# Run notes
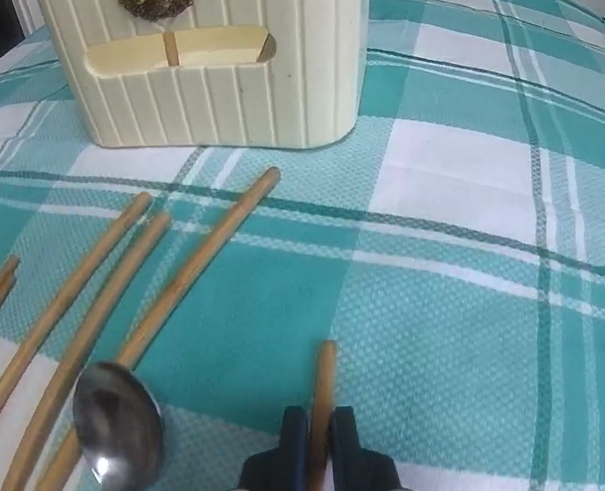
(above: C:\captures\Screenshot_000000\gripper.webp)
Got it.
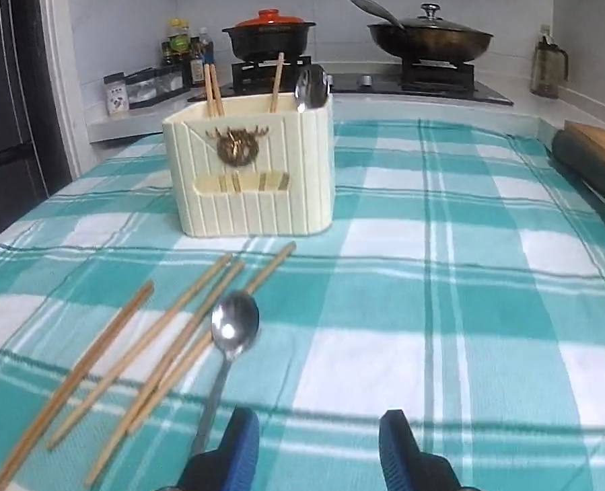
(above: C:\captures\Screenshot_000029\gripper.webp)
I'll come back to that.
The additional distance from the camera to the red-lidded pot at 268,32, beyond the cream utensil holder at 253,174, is 575 mm.
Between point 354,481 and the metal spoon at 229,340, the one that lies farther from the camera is the metal spoon at 229,340.
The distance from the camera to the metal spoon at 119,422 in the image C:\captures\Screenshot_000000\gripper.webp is 102 mm.
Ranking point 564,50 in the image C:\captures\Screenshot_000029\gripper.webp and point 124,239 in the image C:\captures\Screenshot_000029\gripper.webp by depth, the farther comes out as point 564,50 in the image C:\captures\Screenshot_000029\gripper.webp.
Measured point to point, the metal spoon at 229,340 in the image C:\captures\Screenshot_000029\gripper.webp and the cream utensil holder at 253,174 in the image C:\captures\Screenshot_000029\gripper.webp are 173 mm apart.
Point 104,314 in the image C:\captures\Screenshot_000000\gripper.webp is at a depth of 145 mm.
